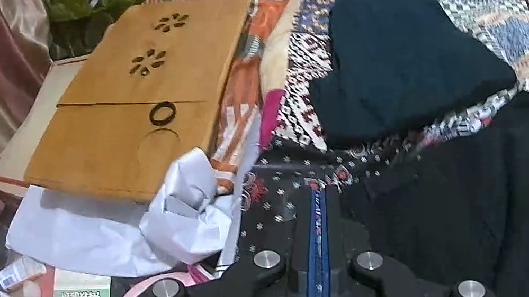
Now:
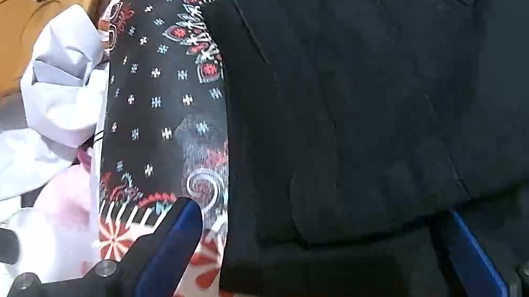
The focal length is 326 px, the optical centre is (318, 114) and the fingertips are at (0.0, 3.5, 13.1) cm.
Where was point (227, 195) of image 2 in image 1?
out of view
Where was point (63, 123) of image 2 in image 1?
[184, 246]
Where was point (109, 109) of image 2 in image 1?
[239, 256]
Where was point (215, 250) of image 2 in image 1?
out of view
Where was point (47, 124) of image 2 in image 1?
[168, 243]
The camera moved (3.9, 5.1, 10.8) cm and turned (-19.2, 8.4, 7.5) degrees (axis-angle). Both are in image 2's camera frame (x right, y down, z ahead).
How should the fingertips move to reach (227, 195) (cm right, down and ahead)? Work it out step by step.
In image 1: out of view, so can't triangulate
Estimated depth: about 15.7 cm
Right of the camera: about -4.6 cm
Down from the camera: about 4.1 cm
From the fingertips = (right, down, depth) - fingertips = (-4.6, 4.1, 15.7) - (0.0, 3.5, 13.1) = (-4.6, 0.6, 2.6) cm
If I closed now, would that point be between the fingertips? no
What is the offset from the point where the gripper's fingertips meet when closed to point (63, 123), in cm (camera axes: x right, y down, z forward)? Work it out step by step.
In image 1: (184, 246)
Lens distortion: too large to triangulate
Estimated depth: about 21.8 cm
Right of the camera: about -22.0 cm
Down from the camera: about 0.8 cm
From the fingertips = (right, down, depth) - fingertips = (-22.0, 0.8, 21.8) - (0.0, 3.5, 13.1) = (-22.0, -2.7, 8.7) cm
If I closed now, would that point be between the fingertips? no
